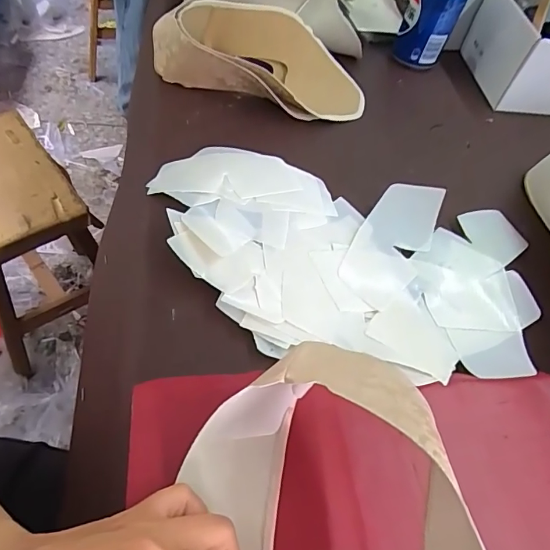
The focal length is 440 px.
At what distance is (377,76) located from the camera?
0.620 meters

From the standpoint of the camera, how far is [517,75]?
57.0cm

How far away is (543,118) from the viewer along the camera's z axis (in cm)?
61.3

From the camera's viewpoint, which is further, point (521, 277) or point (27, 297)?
point (27, 297)

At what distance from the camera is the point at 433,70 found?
0.643 meters

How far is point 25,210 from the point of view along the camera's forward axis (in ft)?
2.281

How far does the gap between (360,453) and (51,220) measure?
0.620 meters

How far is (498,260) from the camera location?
42.5cm

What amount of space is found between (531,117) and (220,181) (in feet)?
1.461

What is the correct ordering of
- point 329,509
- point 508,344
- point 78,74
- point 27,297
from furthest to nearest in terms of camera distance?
point 78,74 > point 27,297 > point 508,344 > point 329,509

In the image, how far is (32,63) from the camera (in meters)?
1.621

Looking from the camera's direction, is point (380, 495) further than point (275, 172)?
No

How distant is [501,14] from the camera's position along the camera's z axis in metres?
0.623

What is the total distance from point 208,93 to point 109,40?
59.31 inches

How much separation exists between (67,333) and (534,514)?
1.018 m

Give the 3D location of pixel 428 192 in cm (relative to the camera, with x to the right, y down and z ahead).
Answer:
(14.1, -7.7, 42.9)

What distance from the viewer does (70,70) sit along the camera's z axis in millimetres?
1677

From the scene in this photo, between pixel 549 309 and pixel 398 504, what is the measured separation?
25.2cm

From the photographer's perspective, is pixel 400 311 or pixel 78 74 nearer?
pixel 400 311

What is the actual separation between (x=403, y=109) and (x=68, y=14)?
1.922 m

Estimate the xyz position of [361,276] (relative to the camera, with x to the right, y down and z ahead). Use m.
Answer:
(0.073, 0.002, 0.388)

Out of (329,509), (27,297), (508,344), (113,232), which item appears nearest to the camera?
(329,509)

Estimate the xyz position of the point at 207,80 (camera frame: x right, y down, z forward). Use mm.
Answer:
(-78, -223, 503)
